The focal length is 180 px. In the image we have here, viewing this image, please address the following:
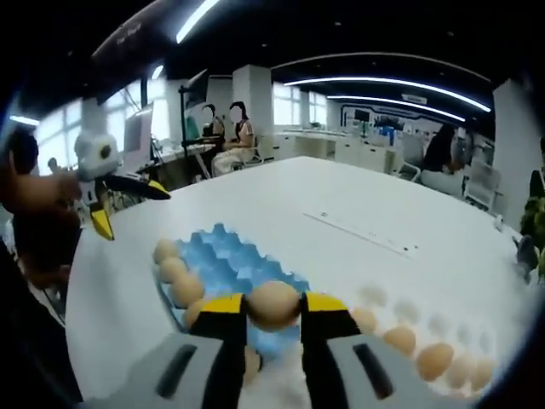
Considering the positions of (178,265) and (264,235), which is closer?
(178,265)

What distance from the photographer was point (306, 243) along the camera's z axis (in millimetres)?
315

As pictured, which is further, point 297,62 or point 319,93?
point 319,93

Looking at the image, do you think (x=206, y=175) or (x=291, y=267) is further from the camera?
(x=206, y=175)

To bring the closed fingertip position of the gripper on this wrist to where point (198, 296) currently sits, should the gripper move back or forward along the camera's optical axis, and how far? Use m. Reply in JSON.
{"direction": "forward", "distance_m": 0.033}

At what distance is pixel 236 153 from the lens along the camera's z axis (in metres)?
2.17

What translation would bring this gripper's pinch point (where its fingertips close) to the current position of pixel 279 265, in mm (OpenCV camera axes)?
(-5, 17, 97)

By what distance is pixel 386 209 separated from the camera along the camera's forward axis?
0.42 meters

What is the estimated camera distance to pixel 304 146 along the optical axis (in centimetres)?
313.2

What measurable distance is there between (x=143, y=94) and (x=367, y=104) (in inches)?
256.08

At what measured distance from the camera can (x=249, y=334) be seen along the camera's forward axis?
0.14 meters

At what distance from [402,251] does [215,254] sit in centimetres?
32.8

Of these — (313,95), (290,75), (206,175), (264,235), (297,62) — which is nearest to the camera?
(264,235)

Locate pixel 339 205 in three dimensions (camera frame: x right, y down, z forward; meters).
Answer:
(0.169, -0.011, 0.445)

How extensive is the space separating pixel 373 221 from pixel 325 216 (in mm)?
116

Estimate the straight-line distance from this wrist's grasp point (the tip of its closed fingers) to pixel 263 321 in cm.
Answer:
4.0

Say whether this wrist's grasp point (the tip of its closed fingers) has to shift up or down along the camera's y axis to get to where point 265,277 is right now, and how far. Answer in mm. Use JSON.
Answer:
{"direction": "down", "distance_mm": 31}

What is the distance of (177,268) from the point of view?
188 mm

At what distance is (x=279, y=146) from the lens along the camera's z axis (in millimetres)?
3294

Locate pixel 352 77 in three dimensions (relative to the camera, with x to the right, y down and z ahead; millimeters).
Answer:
(2040, -3498, 3398)

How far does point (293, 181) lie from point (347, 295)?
476 millimetres

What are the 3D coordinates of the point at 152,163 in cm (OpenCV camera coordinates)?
(-46.0, -17.8, 54.5)

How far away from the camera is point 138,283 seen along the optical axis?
8.29 inches

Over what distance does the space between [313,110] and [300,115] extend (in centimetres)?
63.3

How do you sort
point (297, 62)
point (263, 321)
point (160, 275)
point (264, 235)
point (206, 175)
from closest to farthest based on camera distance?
point (263, 321) → point (160, 275) → point (264, 235) → point (206, 175) → point (297, 62)

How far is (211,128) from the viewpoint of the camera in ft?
8.16

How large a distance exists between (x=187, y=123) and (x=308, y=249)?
1746 mm
